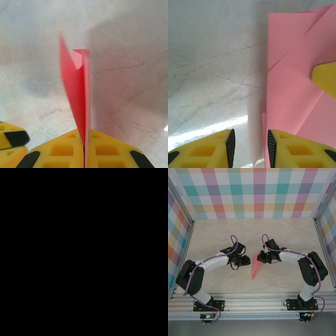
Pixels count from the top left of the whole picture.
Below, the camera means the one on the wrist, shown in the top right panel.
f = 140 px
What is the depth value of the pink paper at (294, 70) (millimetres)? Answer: 157 mm.
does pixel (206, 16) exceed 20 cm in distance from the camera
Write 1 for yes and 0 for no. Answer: 0
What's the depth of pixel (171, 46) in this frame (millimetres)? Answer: 114 mm.
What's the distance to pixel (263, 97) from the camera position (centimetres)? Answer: 16.6 cm.
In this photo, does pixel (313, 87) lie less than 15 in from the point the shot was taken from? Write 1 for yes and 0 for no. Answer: 1
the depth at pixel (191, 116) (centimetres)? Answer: 13.1 cm.
